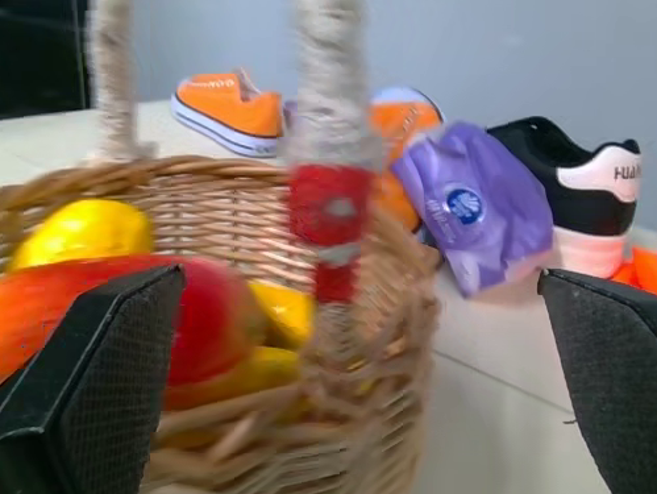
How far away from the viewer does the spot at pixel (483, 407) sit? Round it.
approx. 28 cm

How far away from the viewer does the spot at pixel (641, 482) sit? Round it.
approx. 7 cm

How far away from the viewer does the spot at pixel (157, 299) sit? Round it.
approx. 9 cm

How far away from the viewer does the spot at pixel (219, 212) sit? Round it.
approx. 29 cm

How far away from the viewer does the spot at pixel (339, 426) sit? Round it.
approx. 13 cm

